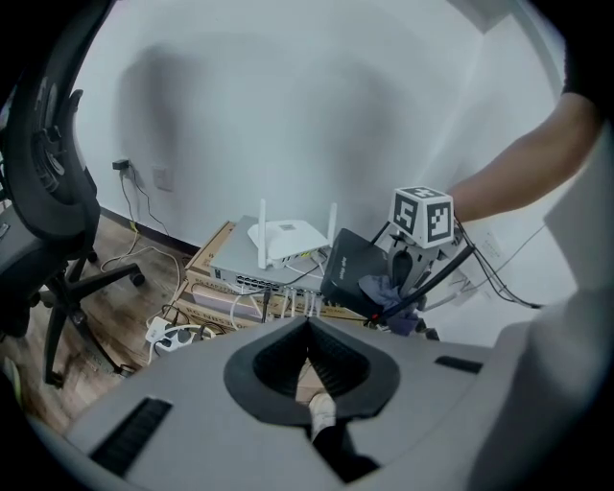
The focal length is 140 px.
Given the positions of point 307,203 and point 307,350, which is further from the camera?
point 307,203

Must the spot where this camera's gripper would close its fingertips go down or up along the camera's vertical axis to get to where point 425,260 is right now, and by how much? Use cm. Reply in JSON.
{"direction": "up", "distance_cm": 2.9}

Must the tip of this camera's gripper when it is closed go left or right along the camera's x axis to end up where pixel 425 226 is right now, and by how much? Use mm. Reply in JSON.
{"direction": "right", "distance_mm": 143}

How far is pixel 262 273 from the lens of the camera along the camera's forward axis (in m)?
0.266

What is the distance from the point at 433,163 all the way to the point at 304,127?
1.321ft

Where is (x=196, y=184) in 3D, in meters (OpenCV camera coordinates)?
(-0.381, -0.208, 0.404)

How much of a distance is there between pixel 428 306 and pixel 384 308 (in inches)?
22.32

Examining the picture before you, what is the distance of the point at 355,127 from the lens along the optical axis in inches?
11.88

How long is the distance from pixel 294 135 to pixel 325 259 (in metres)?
0.331

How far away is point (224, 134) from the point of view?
31.5 cm

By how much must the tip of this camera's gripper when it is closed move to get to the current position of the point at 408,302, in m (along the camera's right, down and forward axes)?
(0.165, 0.046, 0.101)

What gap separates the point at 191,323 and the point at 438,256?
58.9 cm

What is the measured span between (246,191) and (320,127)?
288mm

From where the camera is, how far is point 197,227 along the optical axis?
507mm

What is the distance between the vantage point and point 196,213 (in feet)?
1.543

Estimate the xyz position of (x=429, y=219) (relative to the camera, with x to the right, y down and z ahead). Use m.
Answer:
(0.156, -0.033, 0.153)

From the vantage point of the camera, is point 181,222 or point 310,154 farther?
point 181,222

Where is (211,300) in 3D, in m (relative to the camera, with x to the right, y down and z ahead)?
(-0.230, 0.134, 0.299)

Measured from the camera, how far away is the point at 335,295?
256 millimetres

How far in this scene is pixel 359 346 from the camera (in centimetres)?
6.3

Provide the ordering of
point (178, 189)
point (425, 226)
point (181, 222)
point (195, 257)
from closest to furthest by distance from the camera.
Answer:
point (425, 226), point (195, 257), point (178, 189), point (181, 222)

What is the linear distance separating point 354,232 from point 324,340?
0.455m

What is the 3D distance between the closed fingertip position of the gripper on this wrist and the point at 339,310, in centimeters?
25.2

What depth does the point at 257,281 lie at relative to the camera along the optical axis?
263 millimetres

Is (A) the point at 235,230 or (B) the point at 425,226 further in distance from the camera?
(A) the point at 235,230

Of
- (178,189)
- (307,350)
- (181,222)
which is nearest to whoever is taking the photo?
(307,350)

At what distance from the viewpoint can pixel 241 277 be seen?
25.7cm
